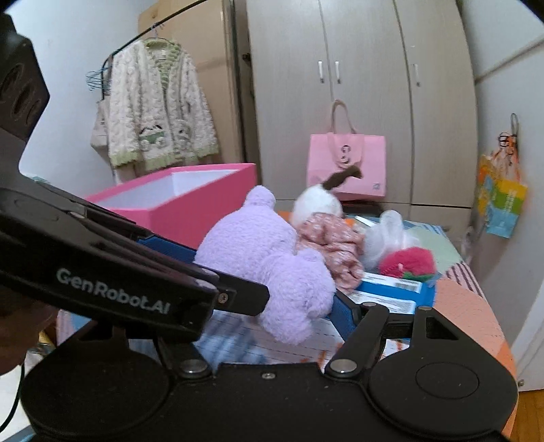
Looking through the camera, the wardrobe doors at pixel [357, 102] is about 914 millimetres away.
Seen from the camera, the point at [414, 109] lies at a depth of 845 millimetres.
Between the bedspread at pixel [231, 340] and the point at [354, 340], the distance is 160 millimetres.
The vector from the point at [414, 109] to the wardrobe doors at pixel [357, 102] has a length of 256 millimetres.
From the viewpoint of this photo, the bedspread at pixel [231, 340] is 205 millimetres away.
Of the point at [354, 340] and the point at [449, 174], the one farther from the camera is the point at [449, 174].
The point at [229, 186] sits 363 millimetres from the camera.
